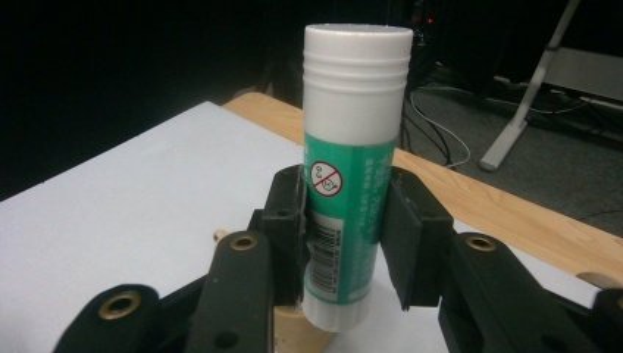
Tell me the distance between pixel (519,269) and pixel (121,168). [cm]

approximately 44.3 cm

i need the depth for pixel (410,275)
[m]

approximately 0.076 m

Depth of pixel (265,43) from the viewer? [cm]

approximately 122.1 cm

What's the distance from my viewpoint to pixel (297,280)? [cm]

approximately 7.8 cm

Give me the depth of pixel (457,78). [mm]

approximately 1868 mm

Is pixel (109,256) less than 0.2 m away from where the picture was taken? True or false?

false

